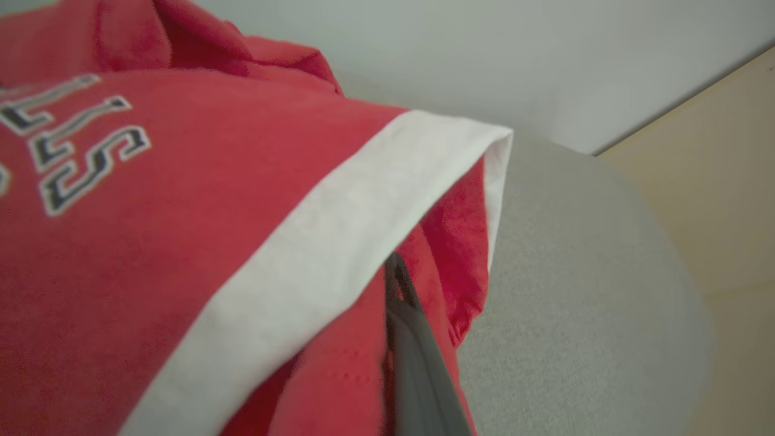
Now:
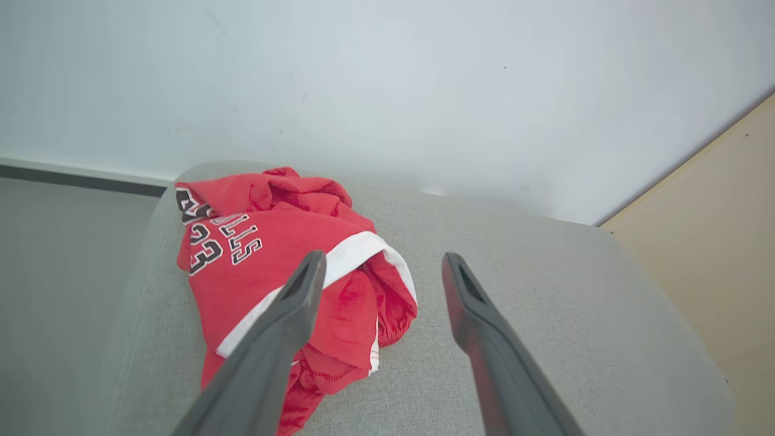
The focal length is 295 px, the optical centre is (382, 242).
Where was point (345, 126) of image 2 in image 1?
out of view
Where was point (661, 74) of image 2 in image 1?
out of view
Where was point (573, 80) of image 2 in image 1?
out of view
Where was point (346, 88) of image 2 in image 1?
out of view
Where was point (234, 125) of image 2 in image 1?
out of view
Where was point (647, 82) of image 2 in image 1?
out of view
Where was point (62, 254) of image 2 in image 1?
out of view
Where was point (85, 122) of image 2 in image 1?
out of view
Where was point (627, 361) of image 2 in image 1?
[675, 301]
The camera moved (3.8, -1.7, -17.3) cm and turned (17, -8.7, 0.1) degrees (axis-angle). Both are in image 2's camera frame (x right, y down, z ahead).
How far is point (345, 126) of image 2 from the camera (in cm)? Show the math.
Same point in image 1: out of view, so can't triangulate
Estimated depth ≈ 57.8 cm
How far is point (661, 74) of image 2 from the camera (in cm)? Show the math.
Same point in image 1: out of view, so can't triangulate
Estimated depth ≈ 54.5 cm
